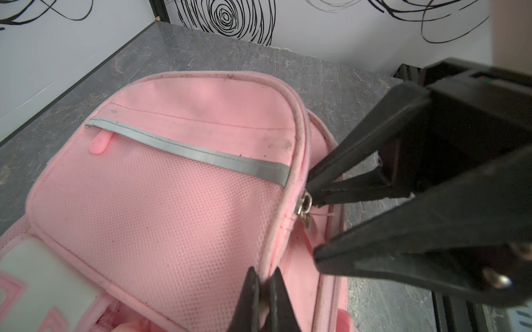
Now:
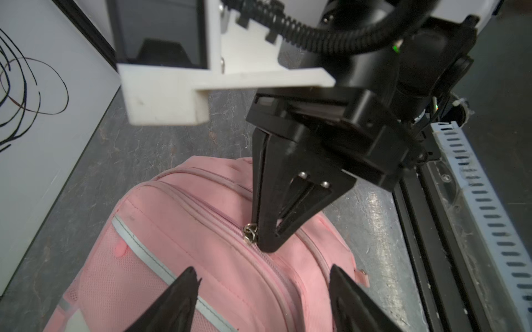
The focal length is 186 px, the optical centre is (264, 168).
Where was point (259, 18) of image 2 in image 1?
moved
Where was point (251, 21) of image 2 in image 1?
moved
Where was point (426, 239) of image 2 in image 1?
[454, 308]
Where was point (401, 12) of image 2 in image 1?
moved
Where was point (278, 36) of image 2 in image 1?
moved
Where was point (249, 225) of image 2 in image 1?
moved
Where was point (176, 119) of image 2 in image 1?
moved
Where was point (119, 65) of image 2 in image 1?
moved
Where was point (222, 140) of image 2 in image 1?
hidden
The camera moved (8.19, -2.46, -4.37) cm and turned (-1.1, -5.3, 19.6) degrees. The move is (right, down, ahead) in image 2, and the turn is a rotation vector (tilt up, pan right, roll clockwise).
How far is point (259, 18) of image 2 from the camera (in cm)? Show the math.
In image 1: it moved, so can't triangulate
Depth: about 7.1 cm
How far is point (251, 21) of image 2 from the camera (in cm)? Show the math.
In image 1: it moved, so can't triangulate
Depth: about 7.4 cm
